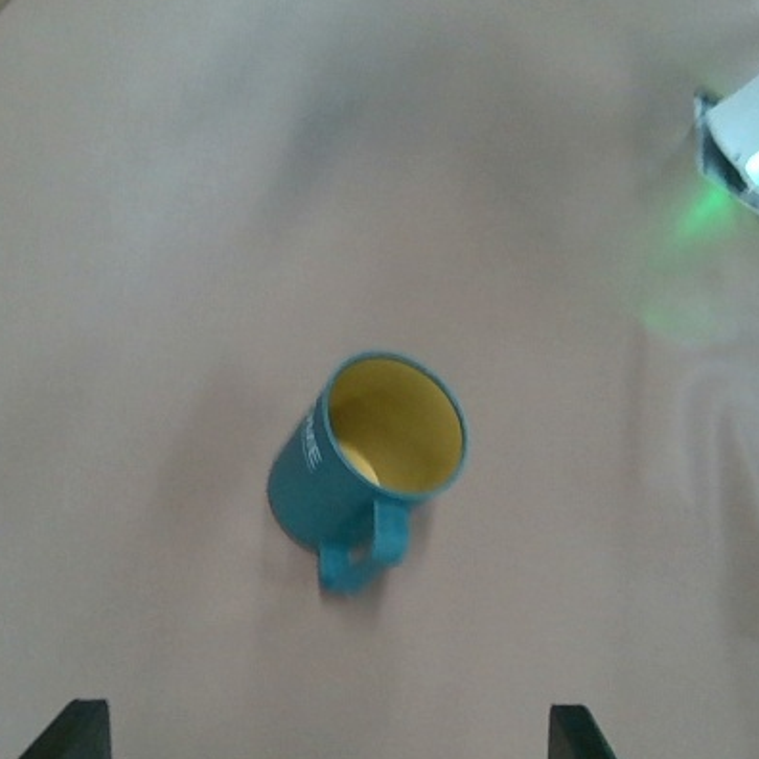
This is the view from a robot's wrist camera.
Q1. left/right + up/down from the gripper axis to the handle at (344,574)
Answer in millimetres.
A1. Left 8mm / down 31mm.

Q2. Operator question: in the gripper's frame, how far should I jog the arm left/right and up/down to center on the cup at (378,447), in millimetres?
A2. Right 10mm / up 32mm.

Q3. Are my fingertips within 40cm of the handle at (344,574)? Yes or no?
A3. Yes.

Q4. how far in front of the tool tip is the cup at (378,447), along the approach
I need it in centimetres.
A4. 27.8cm.

